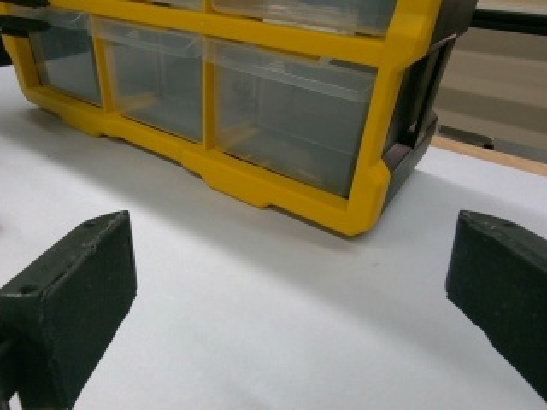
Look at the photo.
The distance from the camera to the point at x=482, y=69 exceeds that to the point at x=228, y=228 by ninety-seven centimetres.
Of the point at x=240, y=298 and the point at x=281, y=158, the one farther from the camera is the point at x=281, y=158.
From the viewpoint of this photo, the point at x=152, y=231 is twenty-four centimetres away.
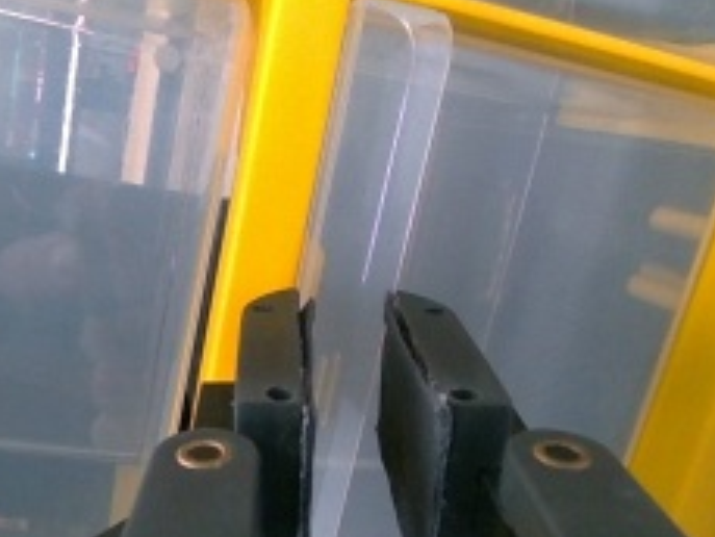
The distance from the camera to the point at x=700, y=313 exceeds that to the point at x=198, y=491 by eight centimetres.
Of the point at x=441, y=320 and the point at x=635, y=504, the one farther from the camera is the point at x=441, y=320.
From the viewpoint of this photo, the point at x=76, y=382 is sixteen centimetres away.
